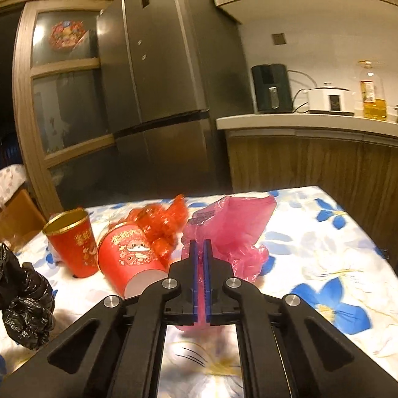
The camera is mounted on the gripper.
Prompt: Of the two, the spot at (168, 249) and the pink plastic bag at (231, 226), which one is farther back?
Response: spot at (168, 249)

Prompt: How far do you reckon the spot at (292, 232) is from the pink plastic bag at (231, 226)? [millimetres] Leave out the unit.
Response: 180

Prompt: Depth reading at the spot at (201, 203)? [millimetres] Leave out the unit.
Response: 395

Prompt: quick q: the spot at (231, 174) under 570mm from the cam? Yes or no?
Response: no

